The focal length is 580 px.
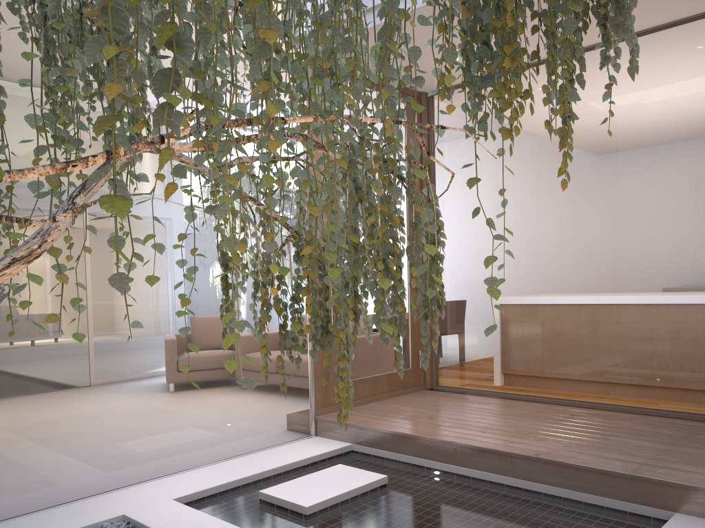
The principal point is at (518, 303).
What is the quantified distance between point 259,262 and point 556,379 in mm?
2875

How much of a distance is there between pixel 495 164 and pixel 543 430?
2.09 m

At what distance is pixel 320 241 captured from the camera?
3983 mm

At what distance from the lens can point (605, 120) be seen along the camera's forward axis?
4.42 feet

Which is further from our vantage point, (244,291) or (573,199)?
(573,199)

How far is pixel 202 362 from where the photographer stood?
11.0 ft

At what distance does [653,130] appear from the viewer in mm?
3681

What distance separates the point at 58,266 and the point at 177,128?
123 centimetres

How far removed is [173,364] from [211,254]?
2.14 feet

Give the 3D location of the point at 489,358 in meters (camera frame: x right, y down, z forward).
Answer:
(-0.20, 0.43, 4.52)

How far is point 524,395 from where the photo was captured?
4339mm

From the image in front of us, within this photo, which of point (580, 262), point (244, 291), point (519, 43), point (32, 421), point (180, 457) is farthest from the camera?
point (580, 262)

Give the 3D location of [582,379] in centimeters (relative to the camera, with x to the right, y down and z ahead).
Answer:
(48, 54, 405)

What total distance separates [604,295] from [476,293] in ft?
3.69

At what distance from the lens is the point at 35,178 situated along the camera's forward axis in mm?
2716

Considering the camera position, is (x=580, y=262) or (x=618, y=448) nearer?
(x=618, y=448)

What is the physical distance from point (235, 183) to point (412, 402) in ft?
12.5

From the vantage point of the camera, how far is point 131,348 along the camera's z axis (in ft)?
10.0

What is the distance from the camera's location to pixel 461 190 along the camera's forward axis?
15.1 feet

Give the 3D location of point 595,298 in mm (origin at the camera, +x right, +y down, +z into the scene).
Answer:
(546, -30, 3967)

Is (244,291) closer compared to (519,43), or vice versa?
(519,43)

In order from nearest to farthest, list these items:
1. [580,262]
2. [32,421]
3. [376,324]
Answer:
[376,324], [32,421], [580,262]

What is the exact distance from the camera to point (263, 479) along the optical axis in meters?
3.26
